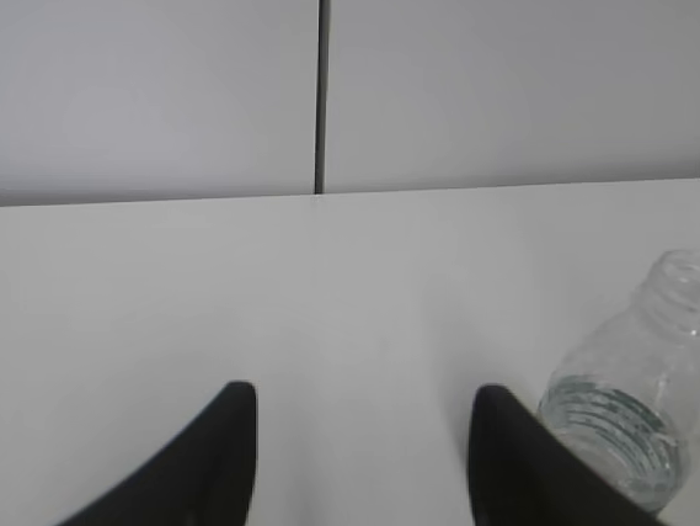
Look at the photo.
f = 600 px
[request] Now find how far the surface at [471, 173] is from the surface at [406, 351]. (in inches)
[reply] approximately 9.7 inches
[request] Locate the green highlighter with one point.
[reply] no green highlighter in this image
[request] Does the surface at [591, 208] lie beyond 17 inches of the camera?
[reply] yes
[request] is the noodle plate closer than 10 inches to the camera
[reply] no noodle plate visible
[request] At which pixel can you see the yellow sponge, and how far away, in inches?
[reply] not found
[request] Point to the bottle, then give the depth in inches.
[reply] [636, 388], 8.4 inches
